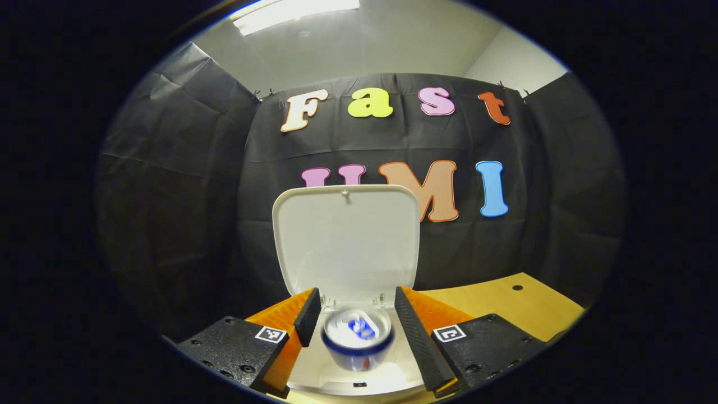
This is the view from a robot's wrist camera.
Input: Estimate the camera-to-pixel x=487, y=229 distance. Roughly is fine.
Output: 643 mm
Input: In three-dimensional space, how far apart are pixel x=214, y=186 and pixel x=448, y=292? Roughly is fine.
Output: 1149 mm
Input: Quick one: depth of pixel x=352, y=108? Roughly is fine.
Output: 786 mm
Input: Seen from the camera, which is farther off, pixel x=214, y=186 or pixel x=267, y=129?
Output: Pixel x=267, y=129
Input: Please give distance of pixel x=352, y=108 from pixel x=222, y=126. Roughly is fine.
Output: 686 mm
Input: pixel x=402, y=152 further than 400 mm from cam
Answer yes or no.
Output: Yes
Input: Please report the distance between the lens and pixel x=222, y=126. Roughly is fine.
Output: 621 mm
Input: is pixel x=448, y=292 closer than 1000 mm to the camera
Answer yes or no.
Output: Yes
